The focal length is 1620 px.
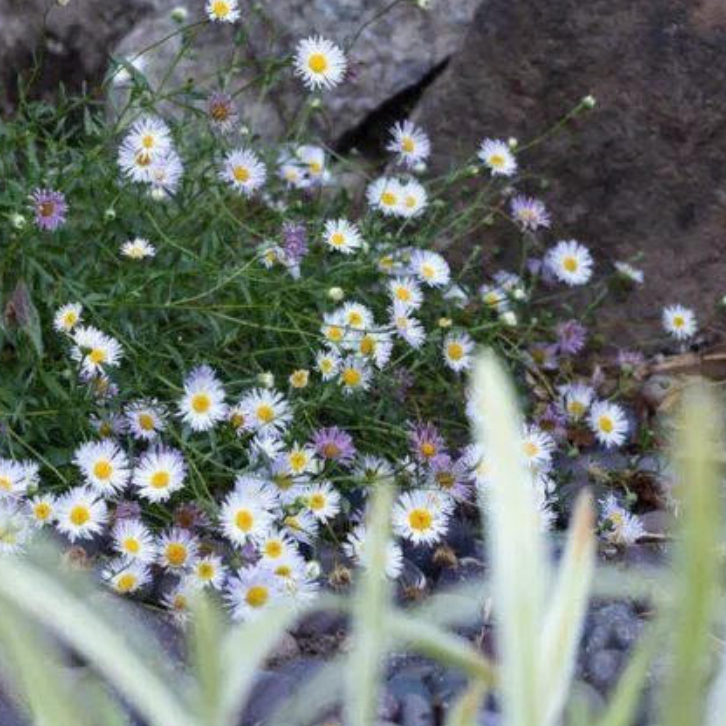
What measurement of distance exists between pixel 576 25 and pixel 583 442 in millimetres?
805

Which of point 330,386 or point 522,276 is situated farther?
point 522,276

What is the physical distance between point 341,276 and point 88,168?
0.40 m

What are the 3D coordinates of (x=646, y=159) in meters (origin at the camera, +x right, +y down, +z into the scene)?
(0.50, -0.36, 2.91)

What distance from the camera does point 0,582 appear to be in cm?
111

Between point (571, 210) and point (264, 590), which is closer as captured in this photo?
point (264, 590)

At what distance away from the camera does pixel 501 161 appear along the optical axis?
8.51 ft

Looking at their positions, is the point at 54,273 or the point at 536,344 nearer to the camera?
the point at 54,273

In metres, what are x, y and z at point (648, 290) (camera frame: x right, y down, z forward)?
(0.50, -0.13, 2.93)

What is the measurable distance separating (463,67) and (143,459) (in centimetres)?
123

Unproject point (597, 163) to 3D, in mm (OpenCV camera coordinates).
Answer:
(415, -354, 2933)

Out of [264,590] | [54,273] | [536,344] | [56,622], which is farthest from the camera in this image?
[536,344]

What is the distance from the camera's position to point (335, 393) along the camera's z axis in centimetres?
227

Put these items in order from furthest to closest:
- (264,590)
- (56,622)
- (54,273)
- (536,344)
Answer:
1. (536,344)
2. (54,273)
3. (264,590)
4. (56,622)

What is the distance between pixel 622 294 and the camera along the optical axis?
9.63 feet

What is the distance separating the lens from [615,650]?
1.98m

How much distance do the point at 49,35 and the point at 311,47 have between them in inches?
42.6

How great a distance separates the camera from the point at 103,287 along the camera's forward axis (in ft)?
7.46

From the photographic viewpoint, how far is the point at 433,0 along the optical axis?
10.2 ft

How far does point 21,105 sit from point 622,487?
1.04 metres

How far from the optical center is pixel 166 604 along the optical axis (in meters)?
2.05

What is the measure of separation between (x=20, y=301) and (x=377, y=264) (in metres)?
0.54

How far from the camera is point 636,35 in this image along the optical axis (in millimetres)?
2867
